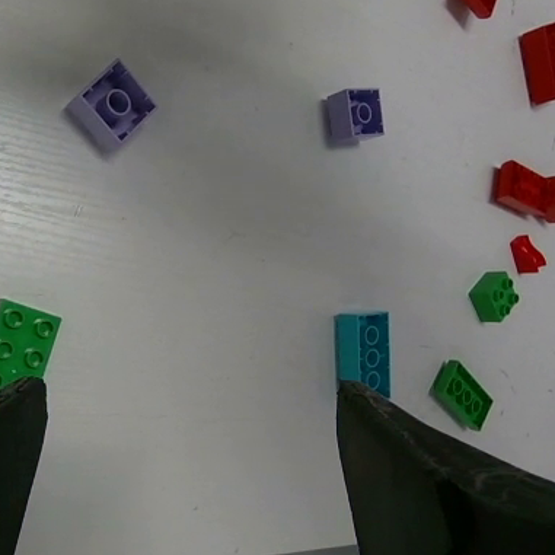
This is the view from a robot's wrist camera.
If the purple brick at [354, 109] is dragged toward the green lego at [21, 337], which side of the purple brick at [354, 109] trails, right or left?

right

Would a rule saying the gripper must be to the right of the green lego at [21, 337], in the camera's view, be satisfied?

yes

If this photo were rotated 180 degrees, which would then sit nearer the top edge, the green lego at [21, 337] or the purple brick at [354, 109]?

the green lego

